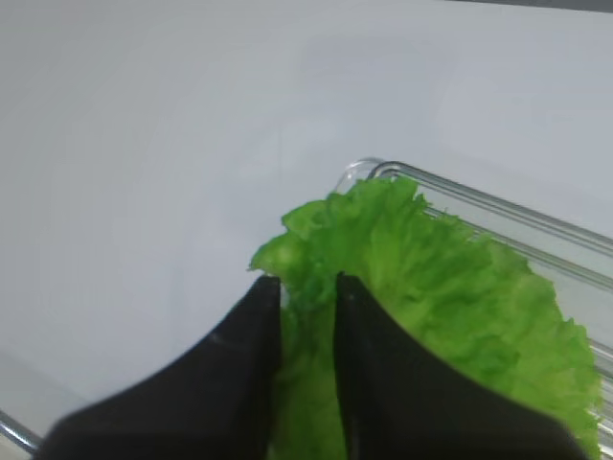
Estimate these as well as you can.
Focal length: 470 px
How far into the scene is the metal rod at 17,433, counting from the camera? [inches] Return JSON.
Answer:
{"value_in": 8.9}
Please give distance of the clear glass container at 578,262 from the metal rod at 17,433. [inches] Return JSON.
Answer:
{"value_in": 10.7}
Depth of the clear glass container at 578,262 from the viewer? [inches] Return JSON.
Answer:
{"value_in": 8.1}
